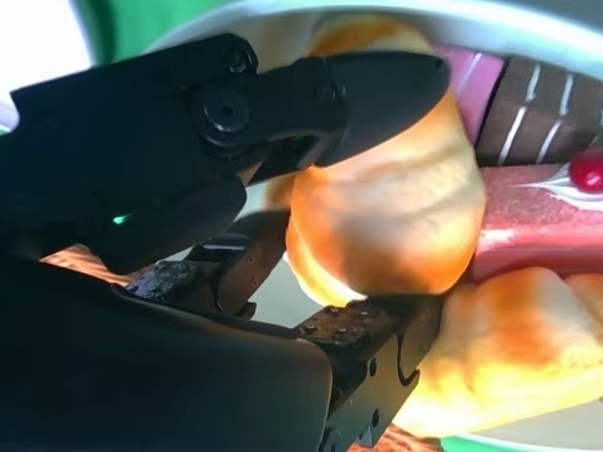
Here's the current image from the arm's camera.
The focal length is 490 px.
the spot at pixel (521, 188) observed depth	12.6 centimeters.
the spot at pixel (467, 78) depth estimate	13.3 centimeters.
depth reading for the spot at pixel (52, 9)	24.3 centimeters.
the spot at pixel (572, 198) distance to camera	12.3 centimeters.
distance camera to the spot at pixel (582, 120)	12.5 centimeters.
